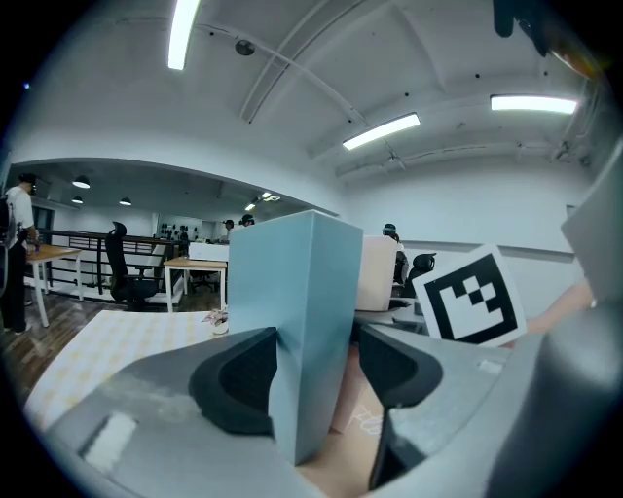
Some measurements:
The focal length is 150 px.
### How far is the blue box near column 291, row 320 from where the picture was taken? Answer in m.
approx. 0.09 metres

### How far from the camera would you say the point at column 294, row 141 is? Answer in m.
approx. 2.72 metres

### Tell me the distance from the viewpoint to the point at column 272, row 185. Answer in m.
approx. 2.55 metres

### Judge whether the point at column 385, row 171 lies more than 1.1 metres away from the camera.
yes

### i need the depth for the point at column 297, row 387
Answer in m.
approx. 0.08 metres

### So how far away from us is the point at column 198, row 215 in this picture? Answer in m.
approx. 4.46 metres

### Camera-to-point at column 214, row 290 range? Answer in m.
approx. 2.70 metres

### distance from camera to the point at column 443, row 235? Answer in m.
approx. 2.09 metres

